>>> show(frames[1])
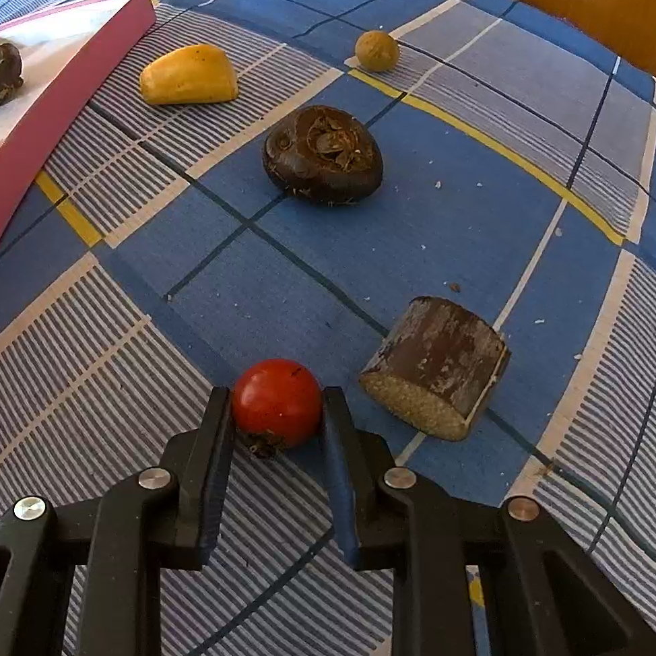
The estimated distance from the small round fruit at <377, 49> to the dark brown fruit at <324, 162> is 0.097m.
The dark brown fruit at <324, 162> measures 0.046m across.
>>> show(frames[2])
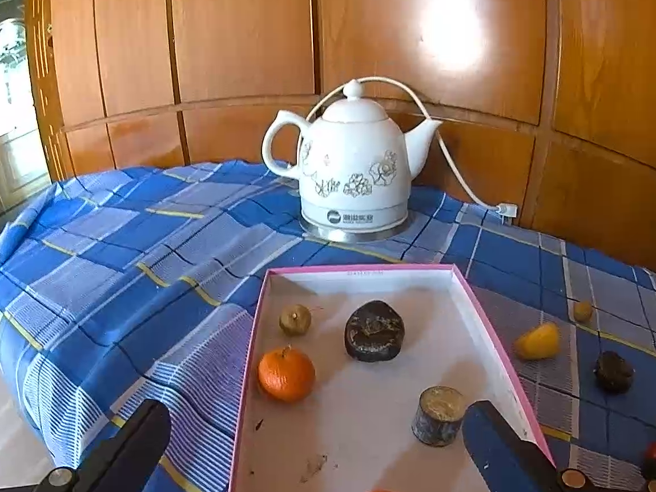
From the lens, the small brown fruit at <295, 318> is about 0.287m away.
